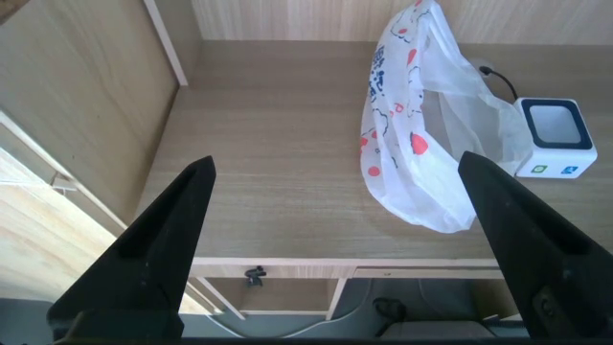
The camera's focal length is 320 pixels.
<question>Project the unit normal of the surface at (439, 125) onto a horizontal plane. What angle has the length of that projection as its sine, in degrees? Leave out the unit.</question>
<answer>8</answer>
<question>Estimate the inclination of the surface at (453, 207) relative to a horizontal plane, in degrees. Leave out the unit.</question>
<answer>70</answer>
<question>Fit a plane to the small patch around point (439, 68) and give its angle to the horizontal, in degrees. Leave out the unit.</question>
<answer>36</answer>
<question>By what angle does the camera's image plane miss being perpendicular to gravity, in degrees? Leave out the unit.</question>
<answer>34</answer>
